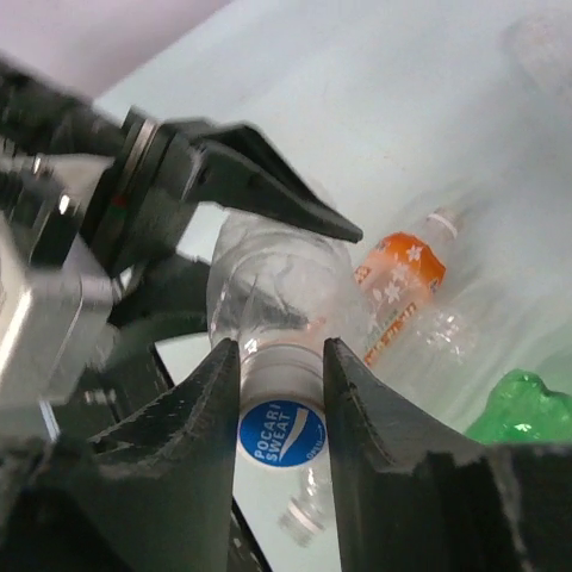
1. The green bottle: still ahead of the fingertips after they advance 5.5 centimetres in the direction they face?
yes
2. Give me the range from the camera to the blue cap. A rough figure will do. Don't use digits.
fourteen centimetres
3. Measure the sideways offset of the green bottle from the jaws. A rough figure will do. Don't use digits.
right by seventeen centimetres
